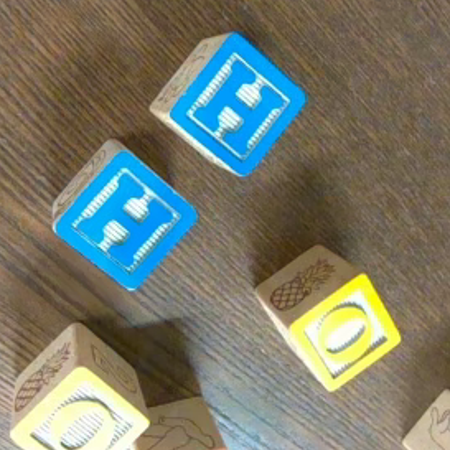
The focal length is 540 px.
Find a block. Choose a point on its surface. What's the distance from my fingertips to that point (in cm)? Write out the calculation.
Where the fingertips would meet: at (161, 366), depth ≈ 9.5 cm
Block: at (229, 103), depth ≈ 14.9 cm
Forward = object depth - fingertip depth = 14.9 - 9.5 = 5.4 cm
Right of the fingertips ≈ 1.8 cm
Down from the fingertips ≈ -5.4 cm
Total distance = √(forward² + right² + down²) = √(5.4² + 1.8² + (-5.4)²) = 7.8 cm
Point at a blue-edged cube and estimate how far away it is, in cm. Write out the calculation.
Location: (124, 218)
Edges: (85, 256), (157, 174)
Size in the image = √((157 - 85)² + (256 - 174)²) = 109 px
Physical size ≈ 3.0 cm
Depth = focal length × physical size / size in the image = 540 × 3.0 / 109 = 14.9 cm
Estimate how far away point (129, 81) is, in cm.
17.2
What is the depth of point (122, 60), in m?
0.171
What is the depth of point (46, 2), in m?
0.163
